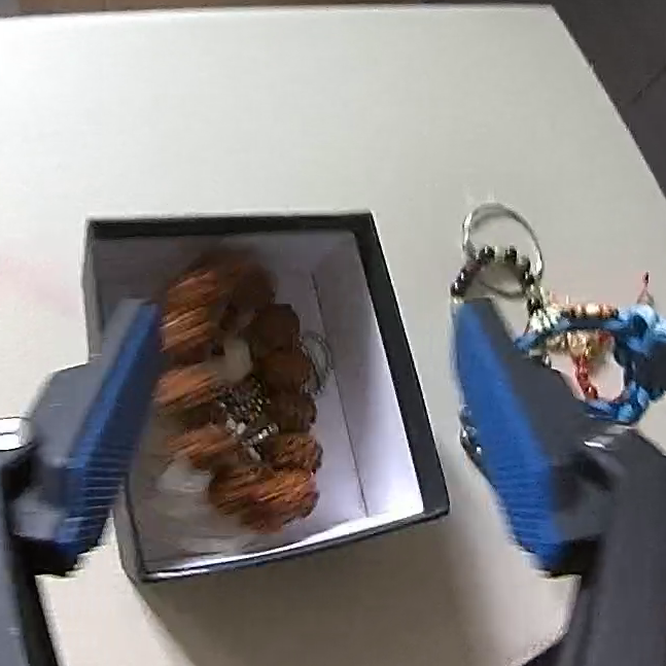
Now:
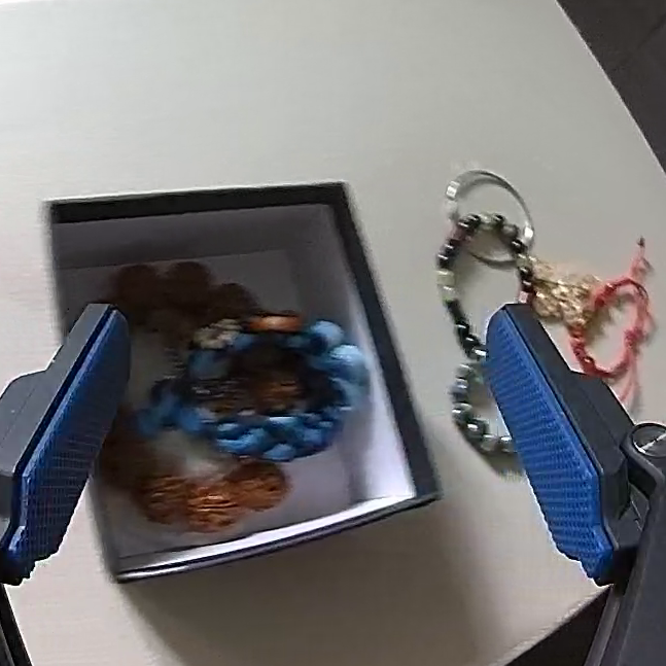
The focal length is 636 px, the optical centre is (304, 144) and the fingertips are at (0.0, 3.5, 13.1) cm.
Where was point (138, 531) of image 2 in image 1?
[159, 536]
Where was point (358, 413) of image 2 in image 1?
[373, 430]
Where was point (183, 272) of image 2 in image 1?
[215, 289]
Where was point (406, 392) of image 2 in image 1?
[419, 413]
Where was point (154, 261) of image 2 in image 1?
[188, 279]
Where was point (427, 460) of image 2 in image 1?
[437, 478]
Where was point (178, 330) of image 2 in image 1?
[205, 348]
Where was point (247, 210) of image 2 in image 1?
[277, 234]
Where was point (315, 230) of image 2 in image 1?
[340, 256]
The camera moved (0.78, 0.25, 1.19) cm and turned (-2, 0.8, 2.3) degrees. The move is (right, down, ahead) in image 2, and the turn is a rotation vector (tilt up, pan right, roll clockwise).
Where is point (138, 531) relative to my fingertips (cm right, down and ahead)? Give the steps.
Match in image 1: (159, 536)
Lens distortion: too large to triangulate
Estimated depth ≈ 17.6 cm
Right of the camera ≈ -5.5 cm
Down from the camera ≈ 12.7 cm
Offset = (right, down, depth) - fingertips = (-5.5, 12.7, 17.6) - (0.0, 3.5, 13.1) = (-5.5, 9.2, 4.5) cm
Between the fingers? no
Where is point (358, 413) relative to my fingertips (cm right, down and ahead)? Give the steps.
Match in image 1: (373, 430)
Lens distortion: too large to triangulate
Estimated depth ≈ 20.9 cm
Right of the camera ≈ 1.9 cm
Down from the camera ≈ 9.4 cm
Offset = (right, down, depth) - fingertips = (1.9, 9.4, 20.9) - (0.0, 3.5, 13.1) = (1.9, 5.9, 7.8) cm
Between the fingers? no
